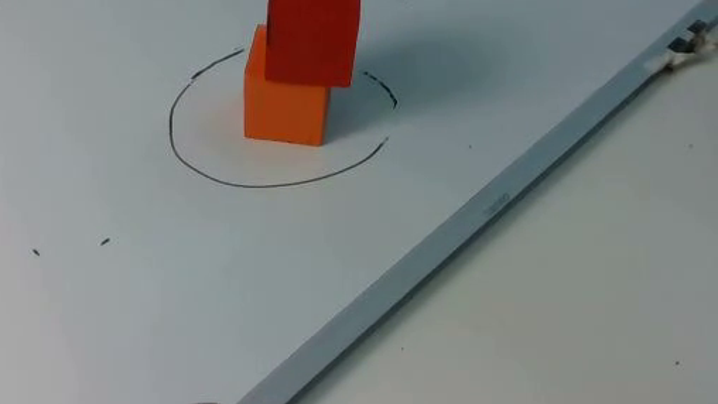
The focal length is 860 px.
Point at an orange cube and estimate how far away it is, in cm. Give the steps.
Location: (283, 112)
Endpoints: (245, 80), (329, 90)
Size in the image = √((329 − 245)² + (90 − 80)²) = 85 px
True size ≈ 4.9 cm
Depth = focal length × true size ÷ size in the image = 860 × 4.9 ÷ 85 = 49.6 cm
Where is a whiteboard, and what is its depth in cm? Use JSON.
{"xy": [28, 161], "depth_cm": 52.5}
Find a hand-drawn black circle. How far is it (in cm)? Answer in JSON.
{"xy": [311, 180], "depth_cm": 51.5}
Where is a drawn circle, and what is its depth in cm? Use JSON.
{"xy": [207, 140], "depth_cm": 53.5}
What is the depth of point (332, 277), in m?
0.47
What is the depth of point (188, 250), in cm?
48.0
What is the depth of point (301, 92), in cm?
50.2
